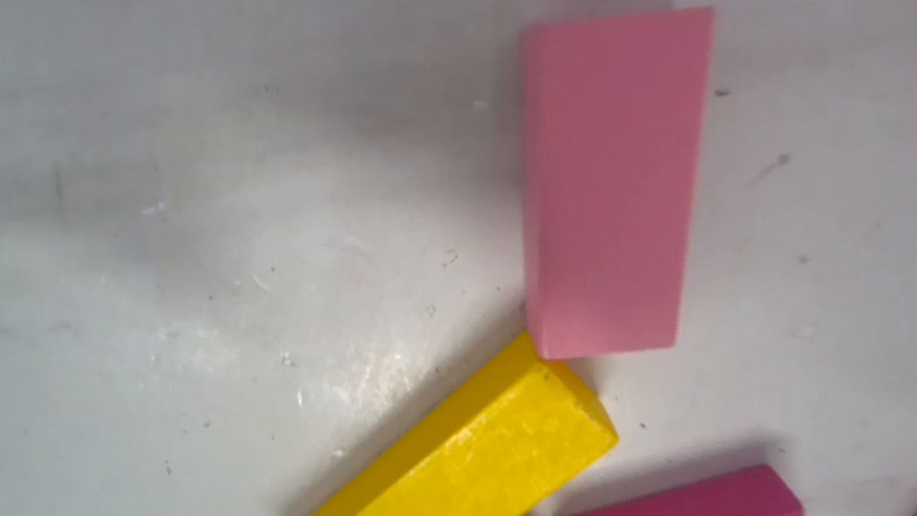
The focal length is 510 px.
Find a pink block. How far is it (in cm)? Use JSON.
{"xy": [612, 74], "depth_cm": 8.5}
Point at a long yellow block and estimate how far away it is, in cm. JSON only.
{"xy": [521, 426], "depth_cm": 11.3}
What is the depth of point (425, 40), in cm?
9.5
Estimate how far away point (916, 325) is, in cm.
12.0
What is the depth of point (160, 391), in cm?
12.4
